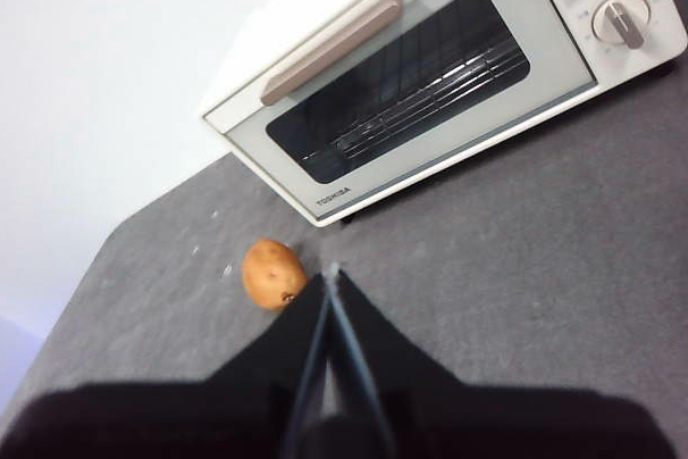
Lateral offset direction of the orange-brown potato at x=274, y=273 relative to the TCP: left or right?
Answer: Left
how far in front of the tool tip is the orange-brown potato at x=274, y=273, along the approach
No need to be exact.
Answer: Around 33 centimetres
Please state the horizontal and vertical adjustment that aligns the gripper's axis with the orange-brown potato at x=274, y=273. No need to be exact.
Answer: 6 centimetres to the left, 19 centimetres down
